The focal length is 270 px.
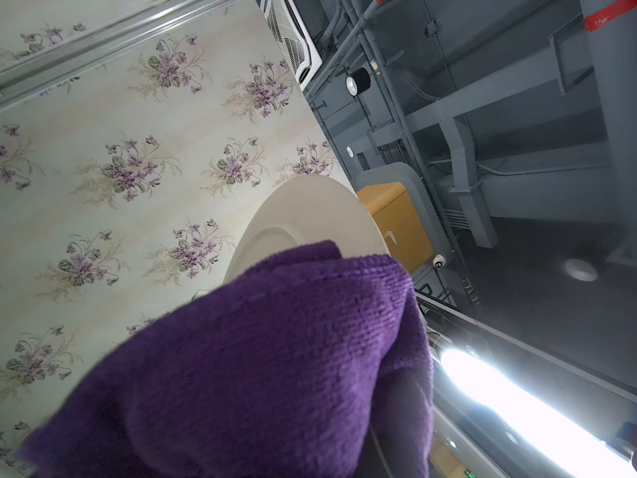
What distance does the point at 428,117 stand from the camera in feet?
7.487

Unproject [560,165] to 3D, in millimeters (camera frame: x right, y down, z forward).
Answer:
(1706, -487, 1791)

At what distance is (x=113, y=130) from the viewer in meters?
0.603

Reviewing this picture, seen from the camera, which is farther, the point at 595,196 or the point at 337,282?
the point at 595,196

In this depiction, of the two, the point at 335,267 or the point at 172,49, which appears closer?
the point at 335,267

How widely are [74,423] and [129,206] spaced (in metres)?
0.692

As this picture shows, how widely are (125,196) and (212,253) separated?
0.221 m

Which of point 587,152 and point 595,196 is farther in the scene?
point 587,152

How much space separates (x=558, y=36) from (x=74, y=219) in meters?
2.125

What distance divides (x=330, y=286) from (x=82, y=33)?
760 millimetres

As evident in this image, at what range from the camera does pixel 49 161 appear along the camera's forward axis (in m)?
0.576

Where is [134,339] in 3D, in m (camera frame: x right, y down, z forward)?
(-0.042, 0.021, 0.063)

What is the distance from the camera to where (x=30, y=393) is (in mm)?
612

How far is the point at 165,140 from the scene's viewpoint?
2.084 feet

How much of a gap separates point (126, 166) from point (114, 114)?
0.337 ft

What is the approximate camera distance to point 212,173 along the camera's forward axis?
0.674 meters

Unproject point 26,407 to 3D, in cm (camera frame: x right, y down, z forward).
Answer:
(-63.0, 34.1, 61.2)

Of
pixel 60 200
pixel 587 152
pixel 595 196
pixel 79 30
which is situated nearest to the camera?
pixel 79 30

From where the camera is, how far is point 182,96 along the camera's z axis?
2.080 feet

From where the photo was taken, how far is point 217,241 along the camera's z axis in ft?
2.285

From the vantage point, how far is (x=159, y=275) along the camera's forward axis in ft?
2.181

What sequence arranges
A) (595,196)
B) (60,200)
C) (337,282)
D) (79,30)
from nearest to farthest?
(337,282)
(79,30)
(60,200)
(595,196)

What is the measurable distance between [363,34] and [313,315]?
2.796 metres
